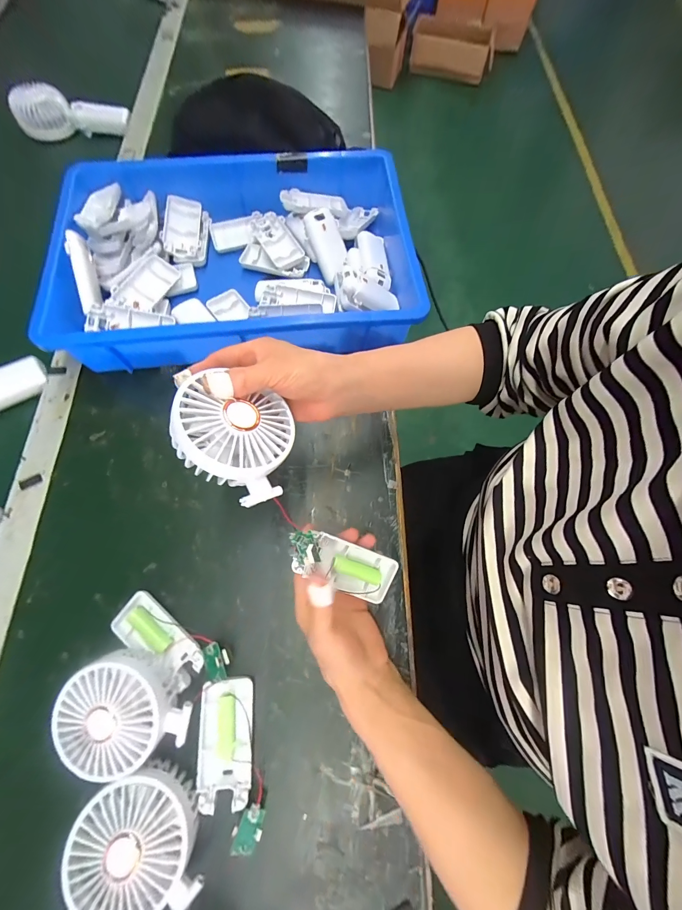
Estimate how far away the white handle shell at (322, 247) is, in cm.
45.1
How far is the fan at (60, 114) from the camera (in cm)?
58.0
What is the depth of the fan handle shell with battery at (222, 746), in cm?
29.2
